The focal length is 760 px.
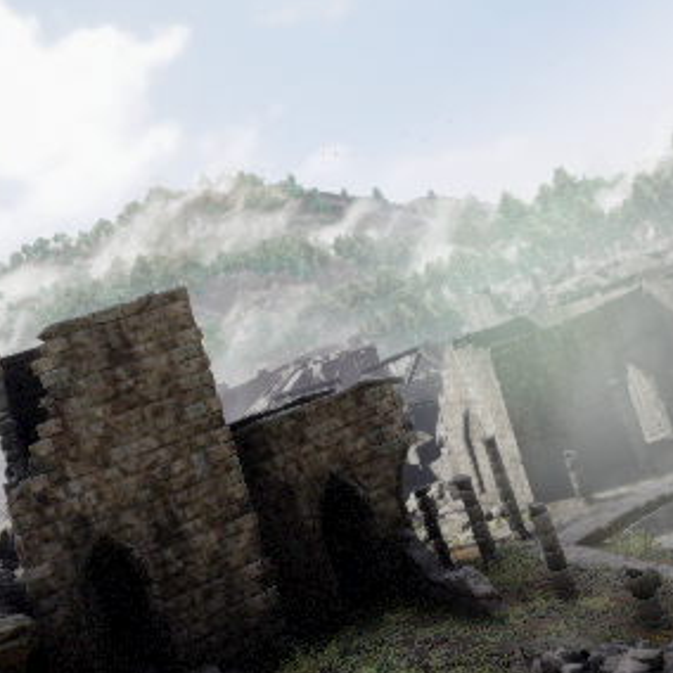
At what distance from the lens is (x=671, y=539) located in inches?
1072

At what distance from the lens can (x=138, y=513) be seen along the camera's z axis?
21.5 m

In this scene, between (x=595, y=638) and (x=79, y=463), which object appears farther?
(x=79, y=463)

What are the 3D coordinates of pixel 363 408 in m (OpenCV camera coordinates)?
(0.83, 2.13, 25.18)

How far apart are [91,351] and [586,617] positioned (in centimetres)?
1461

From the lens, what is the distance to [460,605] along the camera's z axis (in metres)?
22.7

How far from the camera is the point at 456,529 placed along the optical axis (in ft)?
115

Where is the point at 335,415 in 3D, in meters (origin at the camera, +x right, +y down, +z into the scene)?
(-0.08, 2.32, 24.83)

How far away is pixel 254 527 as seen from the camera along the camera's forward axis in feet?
74.0

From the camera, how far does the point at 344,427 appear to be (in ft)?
81.7

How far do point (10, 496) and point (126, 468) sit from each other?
116 inches

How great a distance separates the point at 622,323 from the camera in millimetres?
37976

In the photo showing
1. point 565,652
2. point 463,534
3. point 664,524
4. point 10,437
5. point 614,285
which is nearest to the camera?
point 565,652

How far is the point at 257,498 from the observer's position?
23.7m

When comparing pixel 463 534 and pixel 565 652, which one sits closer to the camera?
pixel 565 652

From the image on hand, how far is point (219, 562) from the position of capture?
22.1 m

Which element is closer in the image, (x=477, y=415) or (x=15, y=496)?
(x=15, y=496)

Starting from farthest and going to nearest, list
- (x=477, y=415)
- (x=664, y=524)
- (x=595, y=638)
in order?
(x=477, y=415) → (x=664, y=524) → (x=595, y=638)

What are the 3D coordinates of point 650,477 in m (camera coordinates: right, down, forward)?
(12.94, 5.53, 33.32)

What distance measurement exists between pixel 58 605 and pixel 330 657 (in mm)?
7053

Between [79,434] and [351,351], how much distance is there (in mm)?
48415

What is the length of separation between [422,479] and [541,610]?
2267 cm

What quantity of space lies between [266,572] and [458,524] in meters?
15.1
